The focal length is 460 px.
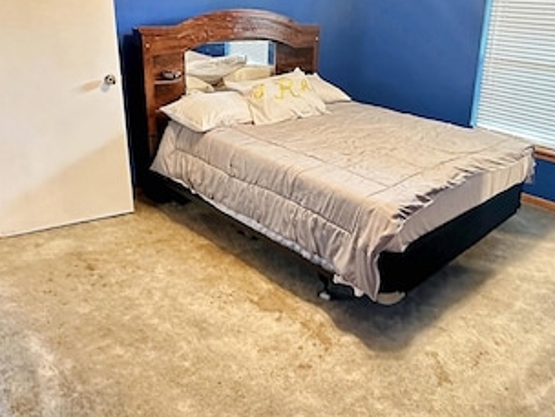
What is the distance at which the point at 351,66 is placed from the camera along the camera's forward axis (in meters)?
4.57

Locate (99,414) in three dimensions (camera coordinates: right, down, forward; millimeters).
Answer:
(-606, 704, 1833)

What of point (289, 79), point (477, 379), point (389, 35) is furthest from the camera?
point (389, 35)

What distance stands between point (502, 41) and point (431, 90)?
771mm

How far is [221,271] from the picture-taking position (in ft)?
8.75

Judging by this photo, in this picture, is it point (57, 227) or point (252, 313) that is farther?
point (57, 227)

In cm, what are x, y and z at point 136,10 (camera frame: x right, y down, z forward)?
(-97, -141, 320)

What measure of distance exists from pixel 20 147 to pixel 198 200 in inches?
41.9

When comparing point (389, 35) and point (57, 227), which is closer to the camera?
point (57, 227)

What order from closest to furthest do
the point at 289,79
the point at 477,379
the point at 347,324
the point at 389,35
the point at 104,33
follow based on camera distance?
the point at 477,379
the point at 347,324
the point at 104,33
the point at 289,79
the point at 389,35

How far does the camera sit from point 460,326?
217 centimetres

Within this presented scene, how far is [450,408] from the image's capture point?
1771mm

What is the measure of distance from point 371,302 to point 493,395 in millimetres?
711

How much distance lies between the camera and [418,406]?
5.86ft

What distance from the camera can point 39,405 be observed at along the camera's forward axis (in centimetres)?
188

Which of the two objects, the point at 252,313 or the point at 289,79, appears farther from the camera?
the point at 289,79

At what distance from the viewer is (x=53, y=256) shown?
283cm

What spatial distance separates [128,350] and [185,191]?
1.27m

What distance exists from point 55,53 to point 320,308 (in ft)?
6.92

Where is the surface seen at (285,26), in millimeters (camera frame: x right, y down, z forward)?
(90, -1575, 3770)

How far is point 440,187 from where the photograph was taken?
2.10m

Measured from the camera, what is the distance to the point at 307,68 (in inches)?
159

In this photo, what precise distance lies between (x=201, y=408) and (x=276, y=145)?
141 centimetres
